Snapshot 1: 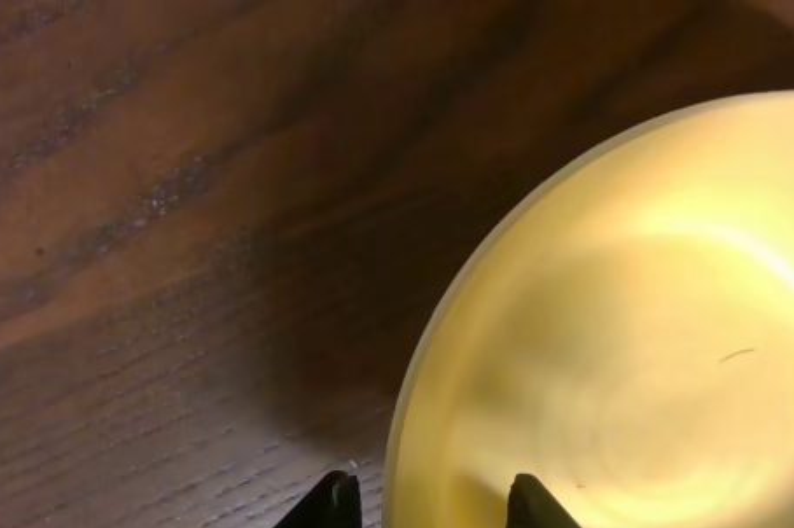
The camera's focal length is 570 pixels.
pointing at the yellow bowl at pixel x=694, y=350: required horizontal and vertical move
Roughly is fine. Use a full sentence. To center the yellow bowl at pixel x=694, y=350 on the tool axis, the gripper moves 0.06 metres right and 0.02 metres up.
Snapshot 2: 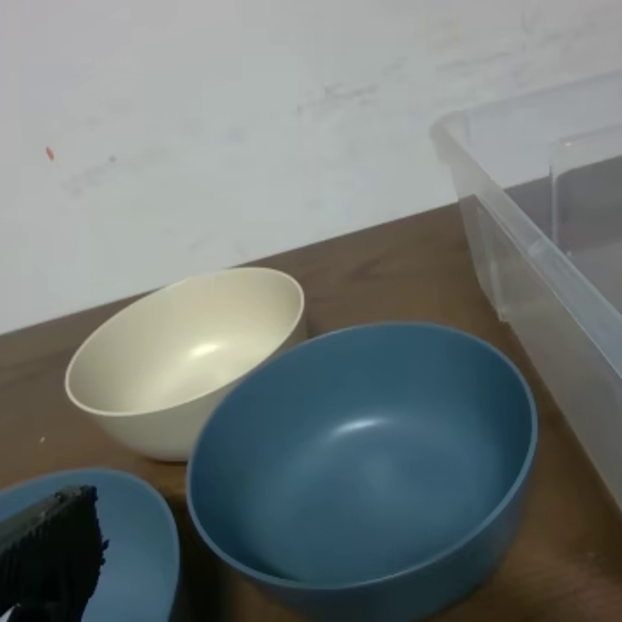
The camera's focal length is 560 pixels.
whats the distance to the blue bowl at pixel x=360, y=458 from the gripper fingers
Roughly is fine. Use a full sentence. Measured from the fingertips, the blue bowl at pixel x=360, y=458 is 0.24 metres away.
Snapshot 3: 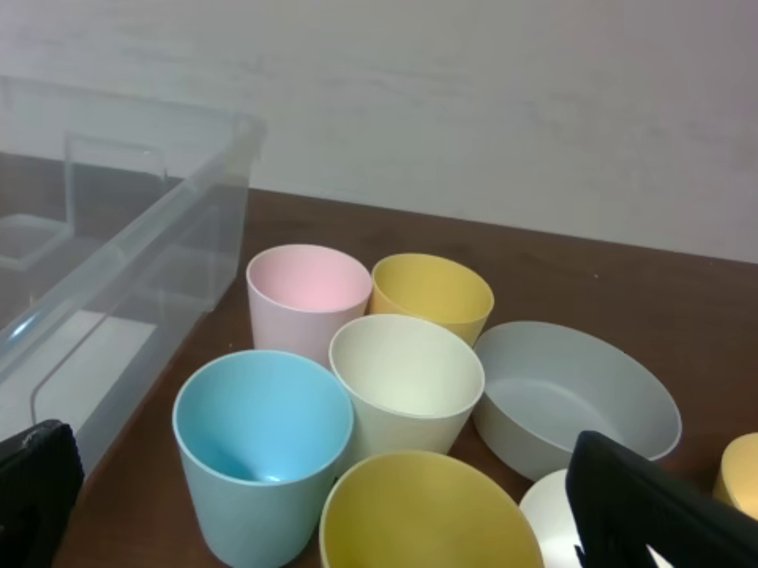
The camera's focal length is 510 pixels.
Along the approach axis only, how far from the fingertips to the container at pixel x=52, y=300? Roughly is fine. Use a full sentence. For the fingertips to be even with the container at pixel x=52, y=300, the arm must advance 0.09 metres.
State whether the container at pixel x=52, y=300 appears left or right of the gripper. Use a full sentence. With the gripper as reference, the container at pixel x=52, y=300 sits to the left.
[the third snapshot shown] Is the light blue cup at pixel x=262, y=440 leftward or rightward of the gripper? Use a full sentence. Measured against the claw, the light blue cup at pixel x=262, y=440 lies left.
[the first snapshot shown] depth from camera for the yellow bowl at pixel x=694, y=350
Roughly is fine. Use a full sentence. The yellow bowl at pixel x=694, y=350 lies at roughly 0.12 metres from the camera.
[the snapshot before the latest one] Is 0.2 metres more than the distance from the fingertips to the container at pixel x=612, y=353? yes
